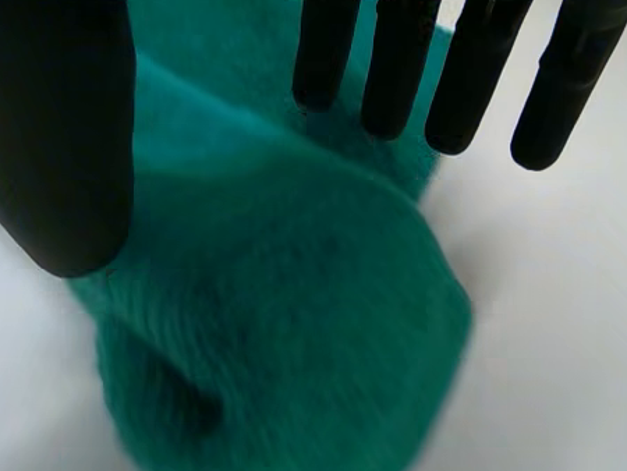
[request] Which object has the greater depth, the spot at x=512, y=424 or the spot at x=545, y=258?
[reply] The spot at x=545, y=258
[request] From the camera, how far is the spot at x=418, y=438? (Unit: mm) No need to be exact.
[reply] ~149 mm
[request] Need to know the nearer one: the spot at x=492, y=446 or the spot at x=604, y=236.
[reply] The spot at x=492, y=446
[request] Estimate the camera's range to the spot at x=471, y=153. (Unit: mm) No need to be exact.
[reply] ~251 mm
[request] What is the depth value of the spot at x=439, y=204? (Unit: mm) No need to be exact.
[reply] ~220 mm
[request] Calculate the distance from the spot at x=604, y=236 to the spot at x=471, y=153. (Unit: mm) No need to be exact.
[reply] ~69 mm
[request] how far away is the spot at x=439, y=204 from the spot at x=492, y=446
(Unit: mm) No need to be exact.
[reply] ~97 mm
